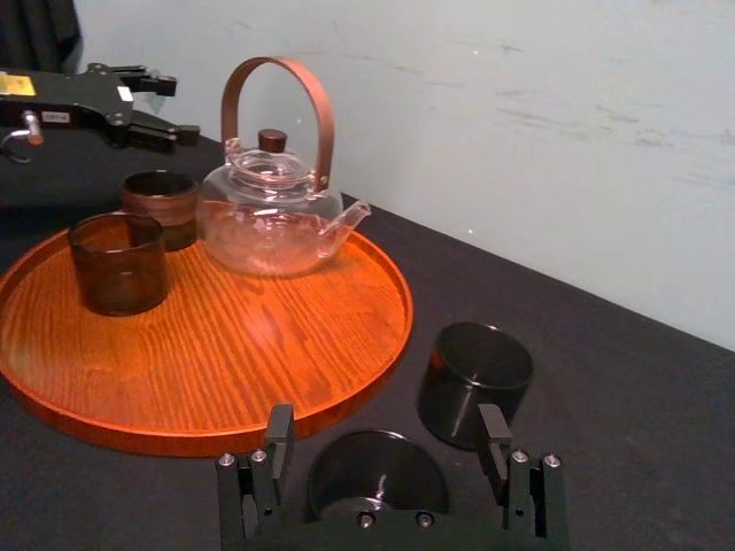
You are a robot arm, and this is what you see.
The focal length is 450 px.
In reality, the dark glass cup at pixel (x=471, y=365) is 6.0 centimetres wide.
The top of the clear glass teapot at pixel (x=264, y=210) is 11.8 centimetres above the table.
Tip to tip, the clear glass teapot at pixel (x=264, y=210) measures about 19.2 centimetres.
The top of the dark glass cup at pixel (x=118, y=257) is 6.3 centimetres above the table.
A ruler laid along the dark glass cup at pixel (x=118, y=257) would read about 8.7 centimetres.
